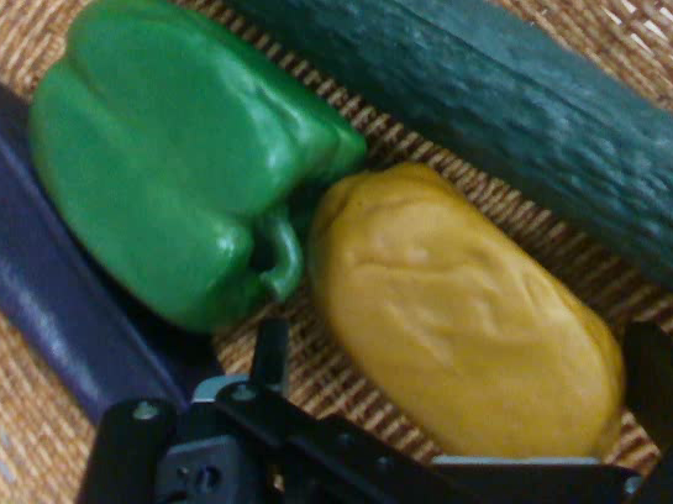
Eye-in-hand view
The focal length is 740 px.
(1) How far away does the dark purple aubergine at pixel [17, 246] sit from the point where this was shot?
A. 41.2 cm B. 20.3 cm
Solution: B
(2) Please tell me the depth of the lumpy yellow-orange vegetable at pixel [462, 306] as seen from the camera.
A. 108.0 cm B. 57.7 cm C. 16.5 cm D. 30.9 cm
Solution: C
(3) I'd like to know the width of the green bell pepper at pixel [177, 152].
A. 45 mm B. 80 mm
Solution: B
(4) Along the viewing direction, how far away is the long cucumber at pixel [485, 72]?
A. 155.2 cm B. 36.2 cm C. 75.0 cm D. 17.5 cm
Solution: D
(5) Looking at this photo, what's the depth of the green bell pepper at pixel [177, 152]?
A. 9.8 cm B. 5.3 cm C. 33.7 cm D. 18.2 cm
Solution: D
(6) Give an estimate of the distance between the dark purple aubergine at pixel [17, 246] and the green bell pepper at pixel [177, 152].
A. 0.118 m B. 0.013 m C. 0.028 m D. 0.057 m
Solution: D
